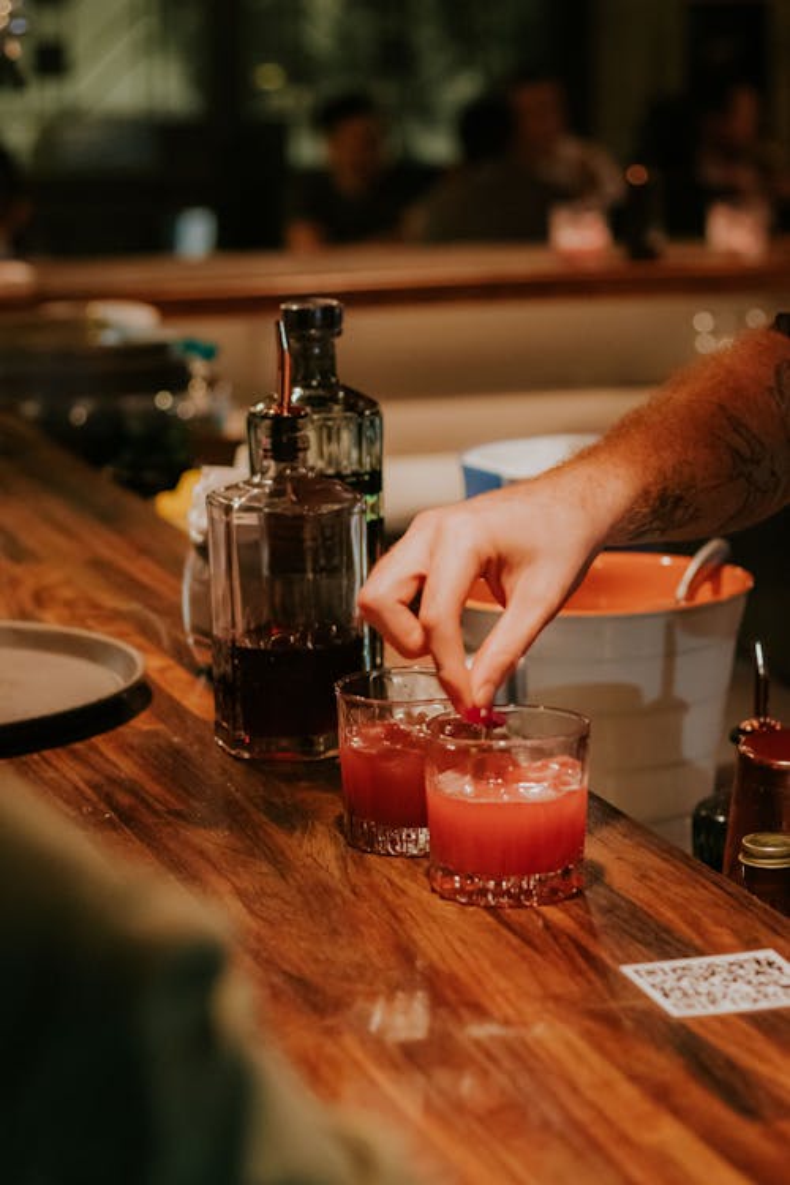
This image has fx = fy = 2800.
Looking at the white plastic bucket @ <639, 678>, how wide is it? Approximately 0.19 m
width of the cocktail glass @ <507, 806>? Approximately 0.08 m
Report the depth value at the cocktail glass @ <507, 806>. Approximately 1.42 m
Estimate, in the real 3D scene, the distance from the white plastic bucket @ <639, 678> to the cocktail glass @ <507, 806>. Approximately 0.31 m
